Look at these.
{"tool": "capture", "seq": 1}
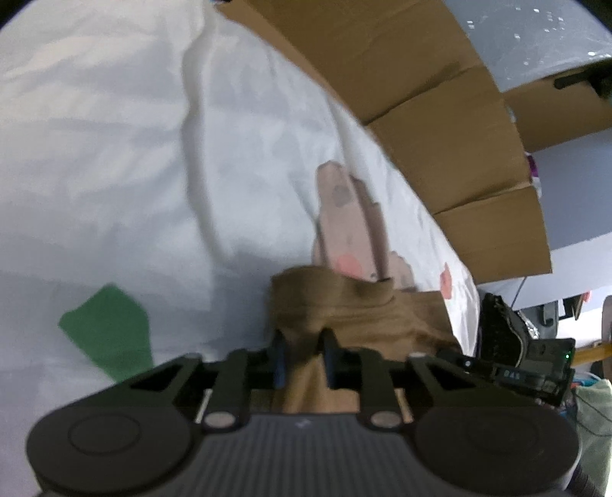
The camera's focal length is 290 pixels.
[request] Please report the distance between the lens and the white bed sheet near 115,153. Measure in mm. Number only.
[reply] 105
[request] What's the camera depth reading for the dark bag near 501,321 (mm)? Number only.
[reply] 469
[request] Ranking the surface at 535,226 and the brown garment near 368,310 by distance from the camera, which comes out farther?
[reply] surface at 535,226
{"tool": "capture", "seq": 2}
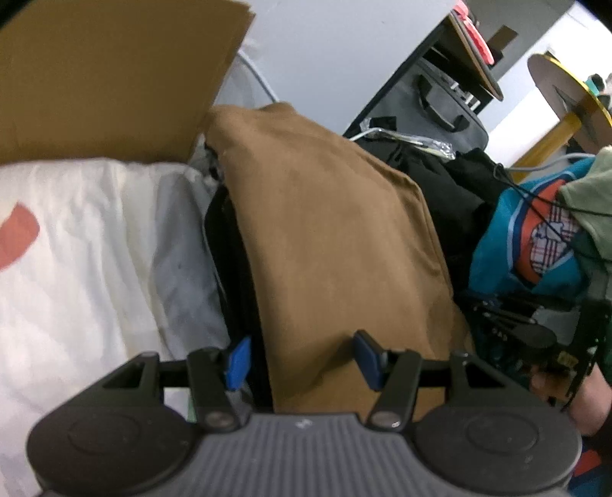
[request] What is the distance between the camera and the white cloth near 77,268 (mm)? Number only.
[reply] 172
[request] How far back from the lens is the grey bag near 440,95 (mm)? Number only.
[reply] 471
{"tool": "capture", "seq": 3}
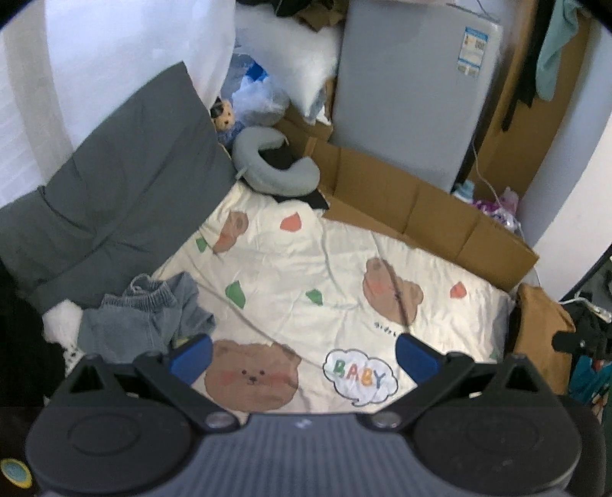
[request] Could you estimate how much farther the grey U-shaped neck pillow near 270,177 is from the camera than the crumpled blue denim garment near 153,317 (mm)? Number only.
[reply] 262
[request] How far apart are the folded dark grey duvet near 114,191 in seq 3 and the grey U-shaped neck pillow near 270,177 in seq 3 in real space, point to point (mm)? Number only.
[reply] 447
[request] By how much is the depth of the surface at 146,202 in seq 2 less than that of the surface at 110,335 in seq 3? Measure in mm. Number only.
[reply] 260
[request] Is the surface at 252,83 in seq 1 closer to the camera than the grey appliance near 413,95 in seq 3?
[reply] Yes.
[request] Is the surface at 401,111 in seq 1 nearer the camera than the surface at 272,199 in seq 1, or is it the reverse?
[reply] surface at 272,199 in seq 1
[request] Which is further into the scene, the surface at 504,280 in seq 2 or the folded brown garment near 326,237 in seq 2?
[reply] surface at 504,280 in seq 2
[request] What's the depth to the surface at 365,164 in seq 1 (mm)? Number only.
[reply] 287
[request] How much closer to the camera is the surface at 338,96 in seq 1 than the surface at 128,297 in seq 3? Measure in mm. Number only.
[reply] 213
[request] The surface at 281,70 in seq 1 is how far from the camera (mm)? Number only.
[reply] 215
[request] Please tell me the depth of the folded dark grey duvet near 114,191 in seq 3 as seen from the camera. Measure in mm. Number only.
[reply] 530
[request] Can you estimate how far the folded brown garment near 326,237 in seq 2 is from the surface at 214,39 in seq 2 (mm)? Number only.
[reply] 193
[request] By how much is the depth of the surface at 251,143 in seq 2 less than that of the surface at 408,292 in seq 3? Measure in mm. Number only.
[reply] 592
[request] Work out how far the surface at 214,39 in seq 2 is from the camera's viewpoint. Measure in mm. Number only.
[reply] 167
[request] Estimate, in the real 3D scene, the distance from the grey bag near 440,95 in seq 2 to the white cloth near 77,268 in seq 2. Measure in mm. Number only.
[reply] 677
